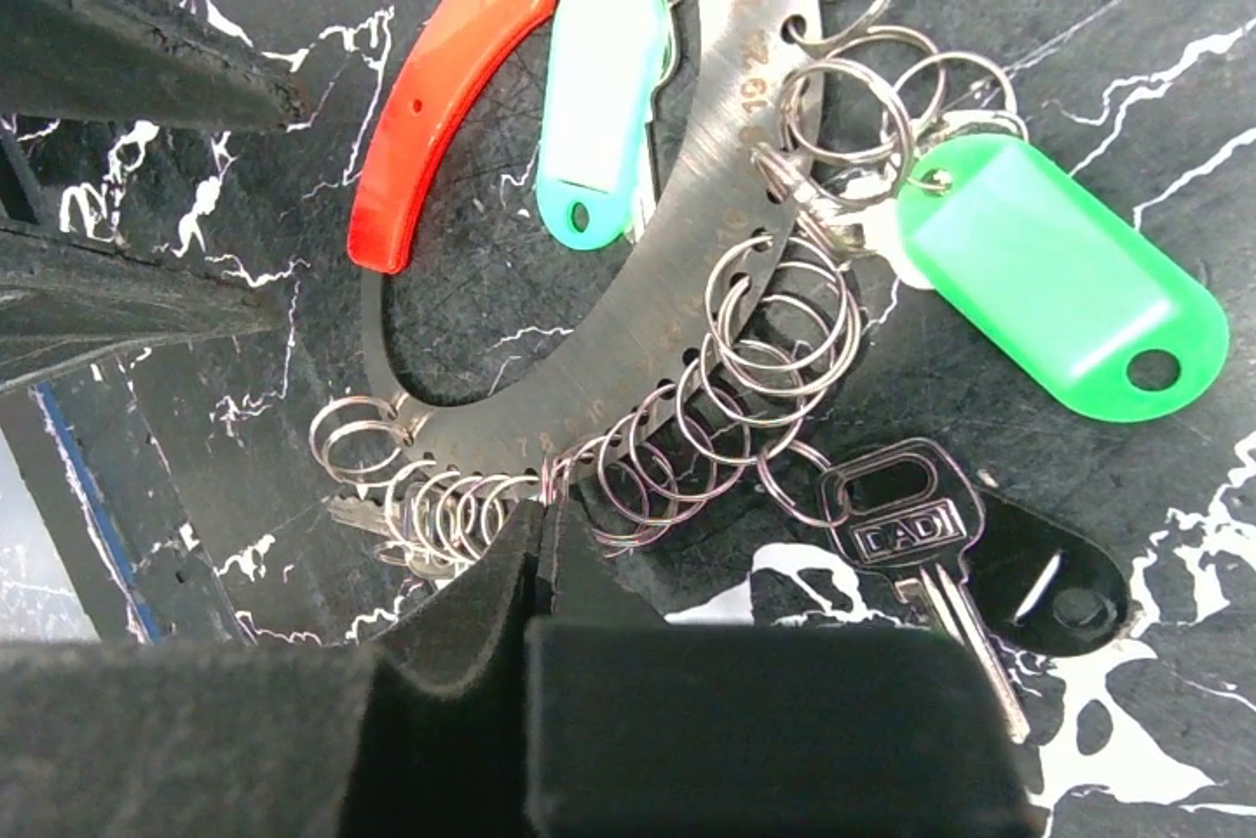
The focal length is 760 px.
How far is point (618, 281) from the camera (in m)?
0.145
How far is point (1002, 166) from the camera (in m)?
0.104
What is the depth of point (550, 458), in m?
0.165
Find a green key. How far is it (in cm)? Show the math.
Pixel: (1091, 306)
Opposite edges: (919, 160), (1195, 399)
Size in the image = √((1195 − 919)² + (399 − 160)²) = 365 px
Physical size ≈ 4.9 cm
Distance from the camera = focal length × physical size / size in the image = 760 × 4.9 / 365 = 10.2 cm
